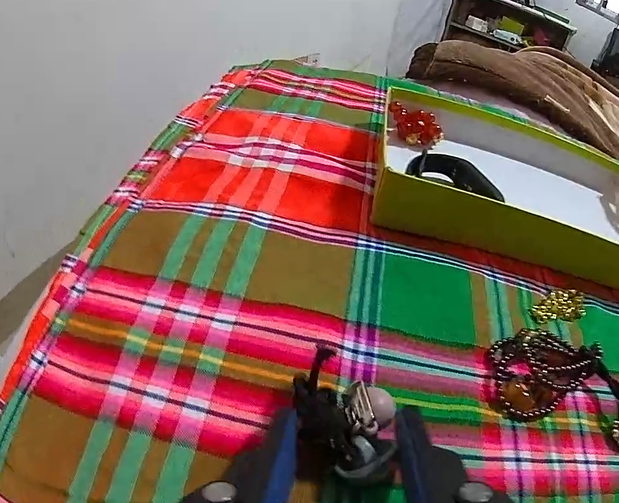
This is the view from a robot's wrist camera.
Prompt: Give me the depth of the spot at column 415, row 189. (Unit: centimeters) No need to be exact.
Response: 18 cm.

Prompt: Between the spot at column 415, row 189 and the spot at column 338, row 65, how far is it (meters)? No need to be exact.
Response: 1.38 m.

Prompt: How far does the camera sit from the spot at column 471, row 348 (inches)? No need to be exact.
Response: 6 in.

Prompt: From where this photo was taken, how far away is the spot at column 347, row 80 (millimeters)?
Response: 377 mm.

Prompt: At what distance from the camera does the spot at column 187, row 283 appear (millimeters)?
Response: 160 mm.

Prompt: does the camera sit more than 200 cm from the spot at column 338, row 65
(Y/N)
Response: N.

